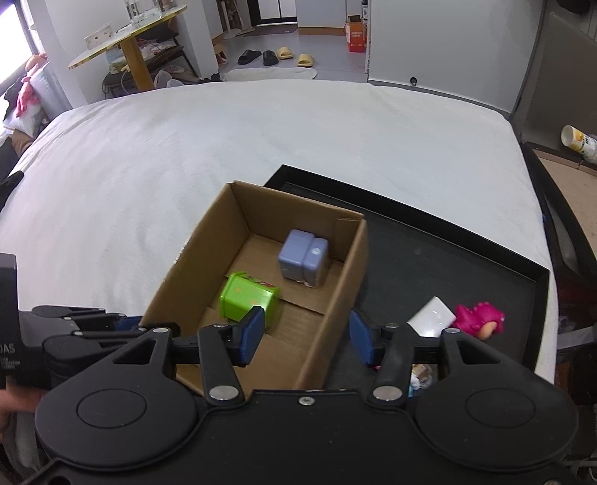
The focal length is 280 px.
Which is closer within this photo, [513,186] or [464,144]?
[513,186]

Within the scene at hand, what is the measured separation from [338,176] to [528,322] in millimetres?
363

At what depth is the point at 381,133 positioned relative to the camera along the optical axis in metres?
0.489

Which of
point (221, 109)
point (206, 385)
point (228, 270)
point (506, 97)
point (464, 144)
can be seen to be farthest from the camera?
point (506, 97)

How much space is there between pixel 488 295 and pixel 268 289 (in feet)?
0.904

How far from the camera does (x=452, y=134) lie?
47.8 centimetres

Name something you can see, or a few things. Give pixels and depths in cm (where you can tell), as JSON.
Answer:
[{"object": "black tray", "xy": [466, 269], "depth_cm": 32.3}, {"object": "paper cup", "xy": [580, 144]}, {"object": "flat white block", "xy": [431, 321], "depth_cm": 28.0}]

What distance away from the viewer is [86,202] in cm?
47.6

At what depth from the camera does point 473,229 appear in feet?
1.177

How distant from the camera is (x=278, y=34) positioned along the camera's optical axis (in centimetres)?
225.4

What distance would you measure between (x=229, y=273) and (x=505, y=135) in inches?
24.86

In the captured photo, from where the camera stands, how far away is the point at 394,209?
356mm

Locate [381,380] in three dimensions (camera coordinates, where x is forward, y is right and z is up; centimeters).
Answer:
(6.3, 1.9, -3.3)

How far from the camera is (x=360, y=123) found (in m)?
0.509

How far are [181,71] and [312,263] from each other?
74.24 inches

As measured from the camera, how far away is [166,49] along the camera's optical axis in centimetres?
122.3

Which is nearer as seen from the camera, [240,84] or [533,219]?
[533,219]

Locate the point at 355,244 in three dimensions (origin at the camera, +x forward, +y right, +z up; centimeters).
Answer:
(24.0, 4.3, 0.5)
